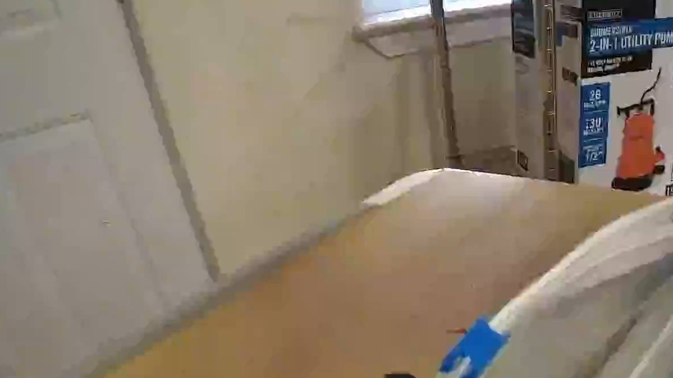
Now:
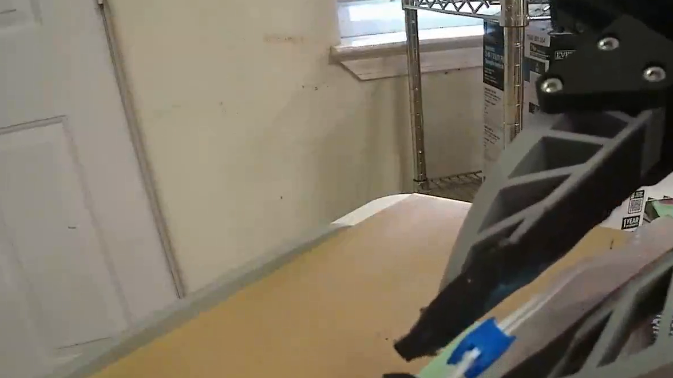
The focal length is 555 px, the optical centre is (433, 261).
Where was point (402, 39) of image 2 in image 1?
[427, 12]
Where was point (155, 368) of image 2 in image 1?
[180, 360]
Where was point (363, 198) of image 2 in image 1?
[395, 176]
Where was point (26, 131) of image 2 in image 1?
[53, 129]
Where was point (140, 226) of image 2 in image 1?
[173, 218]
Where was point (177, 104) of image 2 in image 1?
[202, 93]
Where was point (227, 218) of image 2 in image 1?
[259, 206]
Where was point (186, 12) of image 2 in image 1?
out of view
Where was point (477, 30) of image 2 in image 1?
out of view
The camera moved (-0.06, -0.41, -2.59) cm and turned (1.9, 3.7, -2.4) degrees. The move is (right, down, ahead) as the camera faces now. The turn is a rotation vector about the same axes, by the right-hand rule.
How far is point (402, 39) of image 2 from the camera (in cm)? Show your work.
Same point in image 1: (427, 12)
Lens distortion: small
Without the rotation = (427, 12) rotated by (-1.9, -3.7, 2.4) degrees = (401, 33)
Parallax in y = 33 - 39 = -6 px, too small to triangulate
Depth ~ 107.9 cm
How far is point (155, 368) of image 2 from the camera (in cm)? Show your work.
Same point in image 1: (180, 360)
Lens distortion: too large to triangulate
Depth ~ 35.0 cm
